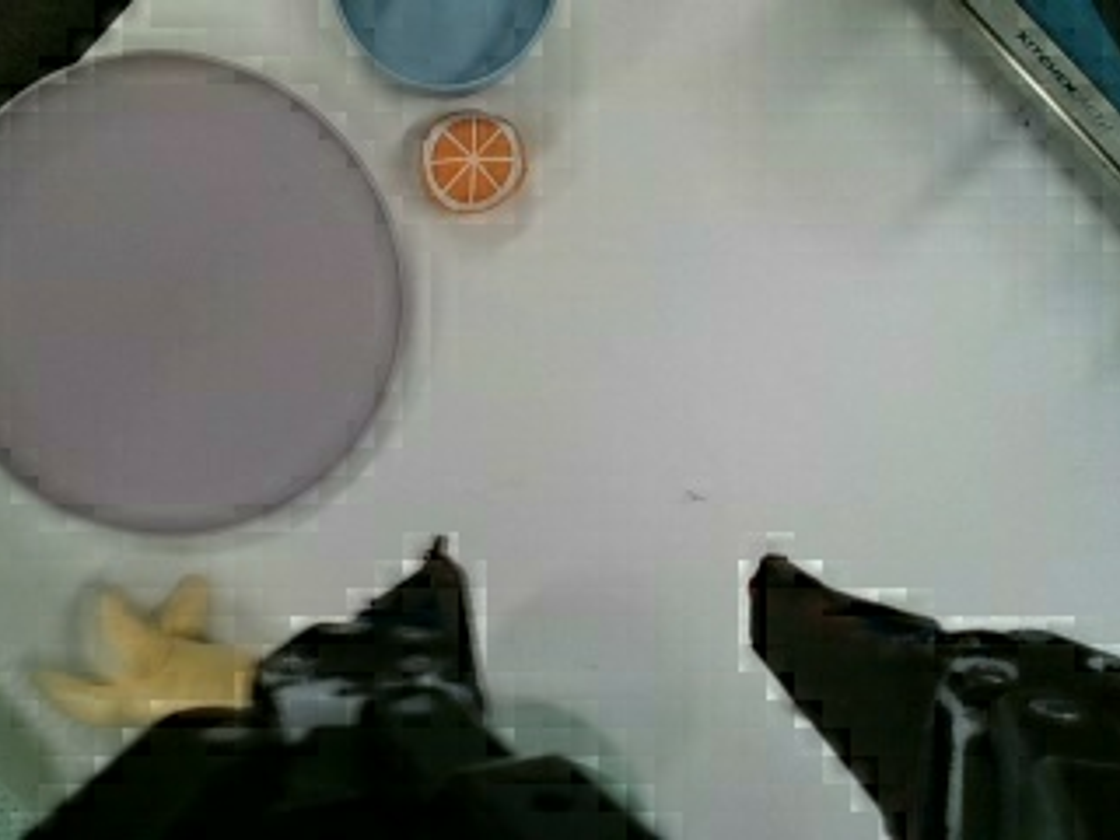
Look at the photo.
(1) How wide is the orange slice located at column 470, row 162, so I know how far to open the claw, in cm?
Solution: roughly 4.6 cm
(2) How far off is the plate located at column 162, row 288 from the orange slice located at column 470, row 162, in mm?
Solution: Roughly 149 mm.
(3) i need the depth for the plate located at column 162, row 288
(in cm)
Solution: Close to 48.5 cm.
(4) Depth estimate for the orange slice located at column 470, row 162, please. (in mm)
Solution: The orange slice located at column 470, row 162 sits about 483 mm away.
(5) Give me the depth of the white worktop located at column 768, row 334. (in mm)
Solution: Depth: 504 mm.
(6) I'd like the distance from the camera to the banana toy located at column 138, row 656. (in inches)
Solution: The camera is 18.7 in from the banana toy located at column 138, row 656.
